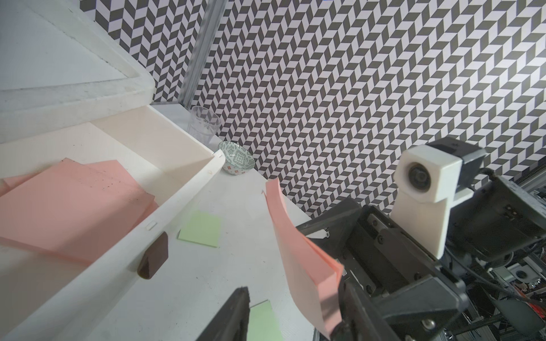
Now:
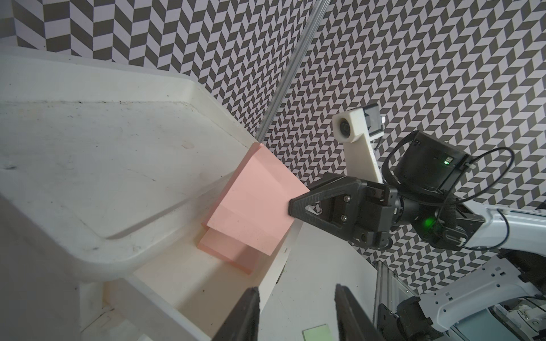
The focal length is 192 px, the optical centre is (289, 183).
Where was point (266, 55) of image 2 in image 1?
out of view
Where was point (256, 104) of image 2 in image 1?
[172, 47]
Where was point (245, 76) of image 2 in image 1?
out of view
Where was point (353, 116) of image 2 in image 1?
moved
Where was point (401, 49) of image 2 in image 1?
out of view
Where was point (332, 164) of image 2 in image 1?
[275, 128]
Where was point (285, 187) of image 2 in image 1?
moved
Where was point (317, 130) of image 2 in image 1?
[257, 88]
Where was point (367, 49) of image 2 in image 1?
out of view
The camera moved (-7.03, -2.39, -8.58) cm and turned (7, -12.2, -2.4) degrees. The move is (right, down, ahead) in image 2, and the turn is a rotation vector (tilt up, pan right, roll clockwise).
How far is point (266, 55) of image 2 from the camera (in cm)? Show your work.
Same point in image 1: out of view, so can't triangulate
Depth by eye ≈ 64.0 cm
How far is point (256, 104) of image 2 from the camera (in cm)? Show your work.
Same point in image 1: (172, 47)
Lens distortion: small, but non-square pixels can throw off triangulation
Depth by eye ≈ 75.4 cm
